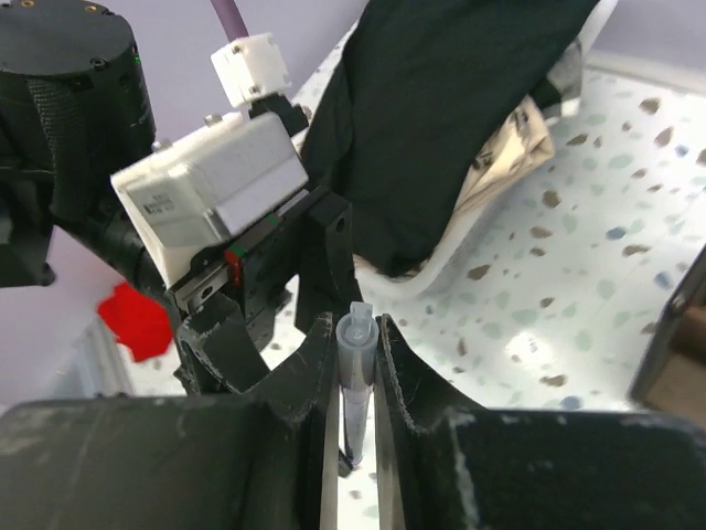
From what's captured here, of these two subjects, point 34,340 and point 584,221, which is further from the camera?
point 34,340

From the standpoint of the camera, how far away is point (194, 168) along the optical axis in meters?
0.115

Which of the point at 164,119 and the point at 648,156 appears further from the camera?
the point at 164,119

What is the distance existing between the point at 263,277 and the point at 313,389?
11.4cm

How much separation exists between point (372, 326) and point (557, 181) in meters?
0.382

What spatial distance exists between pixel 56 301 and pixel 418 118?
2.290 ft

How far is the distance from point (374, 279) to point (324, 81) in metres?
0.478

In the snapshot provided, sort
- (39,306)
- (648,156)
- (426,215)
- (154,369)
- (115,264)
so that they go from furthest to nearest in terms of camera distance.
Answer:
(39,306) > (154,369) > (648,156) > (426,215) > (115,264)

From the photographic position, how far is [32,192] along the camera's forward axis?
7.61 inches

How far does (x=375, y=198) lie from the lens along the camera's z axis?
0.388 m

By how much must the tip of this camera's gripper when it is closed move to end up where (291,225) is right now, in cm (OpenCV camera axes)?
(-2.9, -3.8, 4.0)

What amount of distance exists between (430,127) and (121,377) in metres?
0.620

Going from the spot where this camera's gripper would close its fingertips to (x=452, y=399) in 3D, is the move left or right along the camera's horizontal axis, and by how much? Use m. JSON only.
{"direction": "right", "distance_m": 0.018}

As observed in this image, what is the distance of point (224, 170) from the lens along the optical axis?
0.394 ft

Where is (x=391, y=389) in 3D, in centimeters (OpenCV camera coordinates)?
(0.6, 2.3, 8.5)

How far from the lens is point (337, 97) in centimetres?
44.2

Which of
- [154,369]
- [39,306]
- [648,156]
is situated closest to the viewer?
[648,156]

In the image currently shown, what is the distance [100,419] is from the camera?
3.3cm

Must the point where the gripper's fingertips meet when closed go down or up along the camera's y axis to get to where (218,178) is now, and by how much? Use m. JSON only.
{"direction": "up", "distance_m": 0.044}

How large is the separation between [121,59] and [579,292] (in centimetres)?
37.6

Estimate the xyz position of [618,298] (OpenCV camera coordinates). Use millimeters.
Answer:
(219, 23, 368)

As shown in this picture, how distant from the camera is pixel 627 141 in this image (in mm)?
416

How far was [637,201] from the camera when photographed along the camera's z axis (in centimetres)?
39.0

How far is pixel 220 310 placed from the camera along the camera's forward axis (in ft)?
0.540

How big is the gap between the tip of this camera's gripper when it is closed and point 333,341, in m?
0.032

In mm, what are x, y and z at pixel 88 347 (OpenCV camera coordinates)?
(-487, 135, 767)
